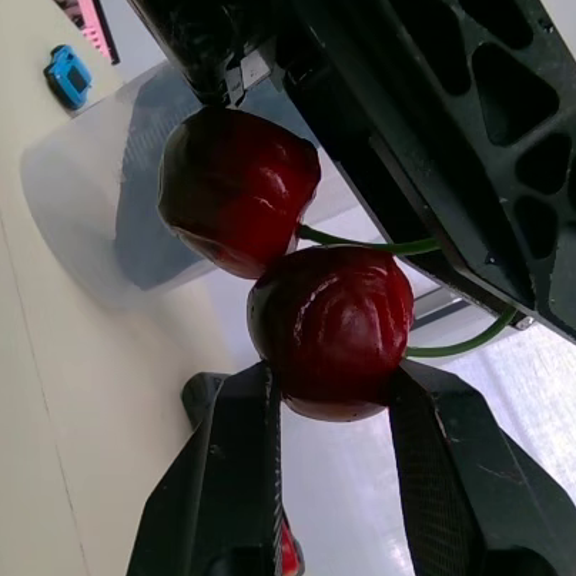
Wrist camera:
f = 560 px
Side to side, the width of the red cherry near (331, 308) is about 2.6 cm.
